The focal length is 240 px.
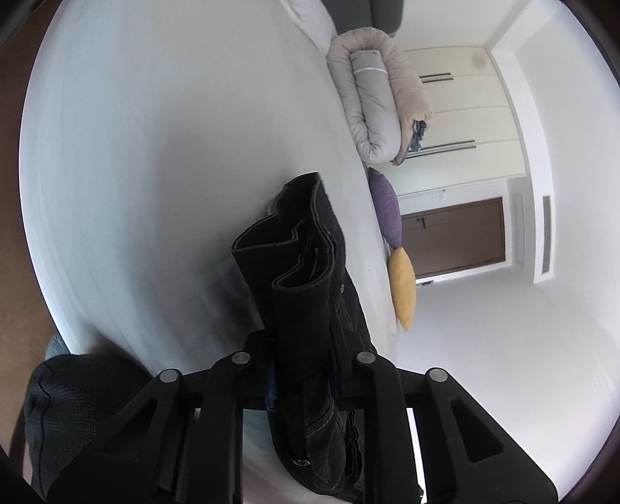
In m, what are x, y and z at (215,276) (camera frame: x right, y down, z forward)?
(-0.062, 0.015, 0.154)

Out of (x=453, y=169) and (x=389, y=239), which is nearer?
(x=389, y=239)

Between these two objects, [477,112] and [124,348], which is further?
[477,112]

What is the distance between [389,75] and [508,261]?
388.8 centimetres

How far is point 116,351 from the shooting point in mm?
80

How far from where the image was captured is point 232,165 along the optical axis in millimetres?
190

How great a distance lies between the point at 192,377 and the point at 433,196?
11.957 feet

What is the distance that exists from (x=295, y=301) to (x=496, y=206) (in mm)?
4162

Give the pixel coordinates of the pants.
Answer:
(302, 287)

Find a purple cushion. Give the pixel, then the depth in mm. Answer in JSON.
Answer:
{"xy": [386, 209], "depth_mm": 1283}

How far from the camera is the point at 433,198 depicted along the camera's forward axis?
10.080 ft

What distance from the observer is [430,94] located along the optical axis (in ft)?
7.702

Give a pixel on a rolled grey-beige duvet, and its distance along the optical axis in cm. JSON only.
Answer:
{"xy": [382, 101], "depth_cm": 92.1}

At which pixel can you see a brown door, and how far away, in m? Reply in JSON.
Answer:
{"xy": [453, 237], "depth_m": 3.264}

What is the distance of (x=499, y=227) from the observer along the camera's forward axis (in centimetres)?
293.2

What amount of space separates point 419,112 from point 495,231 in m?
3.317

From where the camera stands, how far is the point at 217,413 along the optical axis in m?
0.053

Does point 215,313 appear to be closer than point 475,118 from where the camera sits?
Yes

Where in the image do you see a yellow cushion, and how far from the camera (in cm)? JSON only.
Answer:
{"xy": [403, 291], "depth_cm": 126.2}

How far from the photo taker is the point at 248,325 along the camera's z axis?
17.6 centimetres

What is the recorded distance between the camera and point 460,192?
9.460 ft

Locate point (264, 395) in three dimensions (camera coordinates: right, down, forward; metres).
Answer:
(-0.014, 0.046, 0.068)
